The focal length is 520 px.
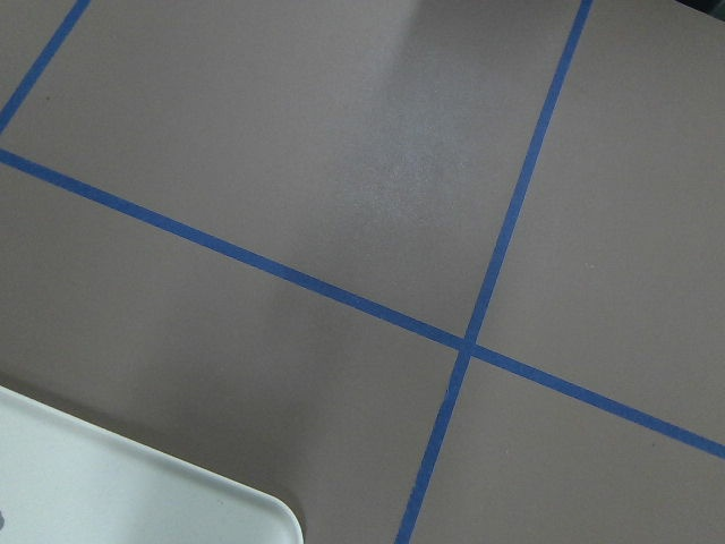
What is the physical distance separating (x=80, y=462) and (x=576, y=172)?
448 millimetres

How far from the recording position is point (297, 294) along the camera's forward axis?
15.89 inches

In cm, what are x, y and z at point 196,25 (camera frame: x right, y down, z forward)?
(-14.2, -20.9, 44.6)

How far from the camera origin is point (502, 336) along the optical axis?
1.363 feet

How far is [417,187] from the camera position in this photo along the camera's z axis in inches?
17.17

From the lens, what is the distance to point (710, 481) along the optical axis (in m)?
0.409

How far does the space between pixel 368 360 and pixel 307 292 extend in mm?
70

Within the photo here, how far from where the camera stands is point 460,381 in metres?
0.403

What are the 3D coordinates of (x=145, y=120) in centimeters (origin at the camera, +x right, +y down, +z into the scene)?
(-17.5, -12.1, 42.1)

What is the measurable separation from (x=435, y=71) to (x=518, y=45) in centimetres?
8.6

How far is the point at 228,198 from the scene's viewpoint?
41.4 centimetres

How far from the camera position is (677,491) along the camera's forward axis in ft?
1.324

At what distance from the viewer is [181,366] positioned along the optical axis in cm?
38.1

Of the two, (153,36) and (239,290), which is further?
(153,36)

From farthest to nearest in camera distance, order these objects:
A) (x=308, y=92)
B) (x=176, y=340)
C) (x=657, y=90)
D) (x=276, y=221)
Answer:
(x=657, y=90) → (x=308, y=92) → (x=276, y=221) → (x=176, y=340)

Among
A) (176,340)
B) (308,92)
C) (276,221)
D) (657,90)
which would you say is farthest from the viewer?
(657,90)

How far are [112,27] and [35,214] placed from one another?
17.1cm

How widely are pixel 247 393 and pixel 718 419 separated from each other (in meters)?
0.376

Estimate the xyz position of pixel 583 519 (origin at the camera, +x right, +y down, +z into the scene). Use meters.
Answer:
(0.166, 0.187, 0.391)

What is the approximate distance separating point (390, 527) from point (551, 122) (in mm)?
360

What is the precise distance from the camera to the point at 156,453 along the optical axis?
360mm

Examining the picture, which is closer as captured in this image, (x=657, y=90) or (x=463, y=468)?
(x=463, y=468)

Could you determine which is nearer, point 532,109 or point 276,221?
point 276,221
